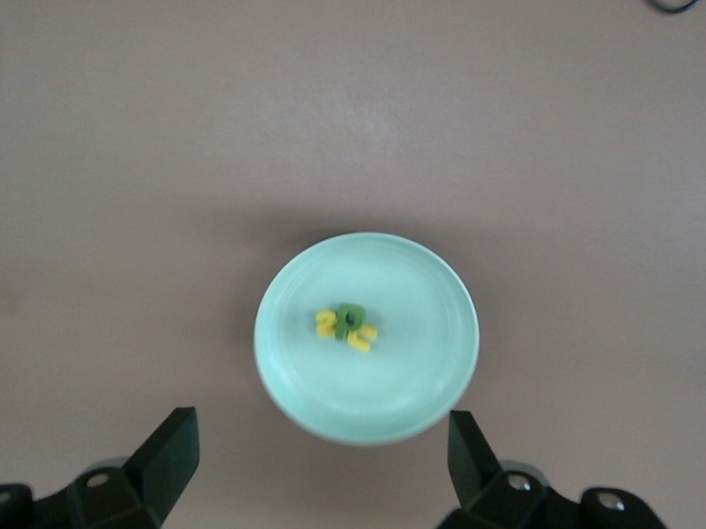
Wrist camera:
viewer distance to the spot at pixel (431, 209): 380 millimetres
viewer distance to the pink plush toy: no pink plush toy visible
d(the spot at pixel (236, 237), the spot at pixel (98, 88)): 168 millimetres
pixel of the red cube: not in view
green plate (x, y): (408, 375)
